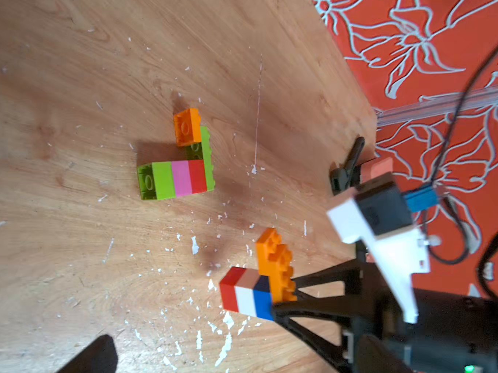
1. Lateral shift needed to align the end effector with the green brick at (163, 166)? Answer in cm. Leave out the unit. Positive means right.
-6.4
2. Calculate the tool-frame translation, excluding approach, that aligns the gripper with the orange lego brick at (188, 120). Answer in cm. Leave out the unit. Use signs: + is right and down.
-4.8, -4.8
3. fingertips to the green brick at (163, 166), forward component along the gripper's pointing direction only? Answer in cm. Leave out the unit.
15.3
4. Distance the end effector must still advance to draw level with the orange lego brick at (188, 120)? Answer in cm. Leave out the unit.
20.2
